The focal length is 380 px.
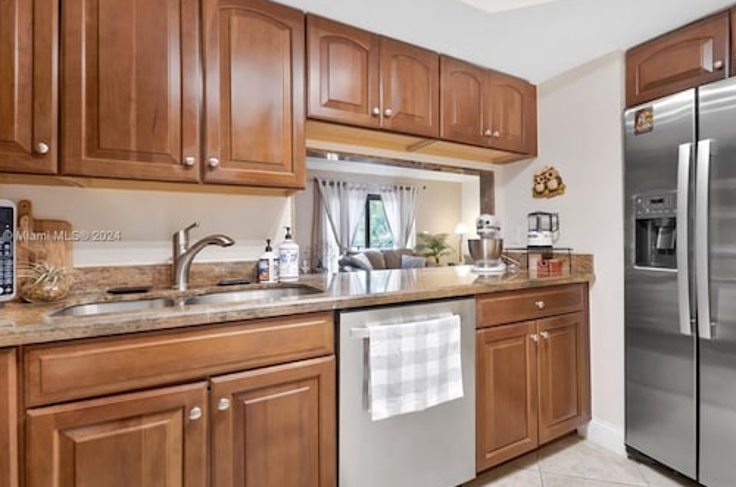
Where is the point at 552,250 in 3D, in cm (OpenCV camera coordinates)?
(112, 4, 223)

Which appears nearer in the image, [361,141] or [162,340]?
[162,340]

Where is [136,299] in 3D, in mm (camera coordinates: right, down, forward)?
(-873, 212, 1565)

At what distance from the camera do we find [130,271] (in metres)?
1.70

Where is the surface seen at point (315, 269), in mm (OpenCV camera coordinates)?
(-569, 298, 4469)

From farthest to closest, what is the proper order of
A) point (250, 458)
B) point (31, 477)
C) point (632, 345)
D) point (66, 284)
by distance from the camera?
1. point (632, 345)
2. point (66, 284)
3. point (250, 458)
4. point (31, 477)

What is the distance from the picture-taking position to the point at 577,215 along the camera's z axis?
2111 millimetres

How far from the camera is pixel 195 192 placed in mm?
1812

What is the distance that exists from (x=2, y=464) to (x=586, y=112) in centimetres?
267

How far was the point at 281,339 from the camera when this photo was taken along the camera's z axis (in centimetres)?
129

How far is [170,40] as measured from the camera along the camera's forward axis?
1464mm

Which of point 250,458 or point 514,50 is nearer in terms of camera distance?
point 250,458

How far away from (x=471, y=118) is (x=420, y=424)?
5.17 ft

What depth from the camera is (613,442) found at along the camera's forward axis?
6.36 ft

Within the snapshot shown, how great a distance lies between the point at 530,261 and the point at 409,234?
2.25 m

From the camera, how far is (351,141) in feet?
7.02

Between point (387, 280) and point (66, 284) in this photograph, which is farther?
point (387, 280)

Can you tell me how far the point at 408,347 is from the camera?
144cm

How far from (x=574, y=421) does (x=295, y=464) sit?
1507 mm

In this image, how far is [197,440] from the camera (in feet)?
3.91

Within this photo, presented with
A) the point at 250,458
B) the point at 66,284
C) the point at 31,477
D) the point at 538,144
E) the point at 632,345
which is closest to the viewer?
the point at 31,477

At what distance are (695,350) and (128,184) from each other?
8.19 feet

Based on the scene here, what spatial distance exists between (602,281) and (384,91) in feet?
5.02
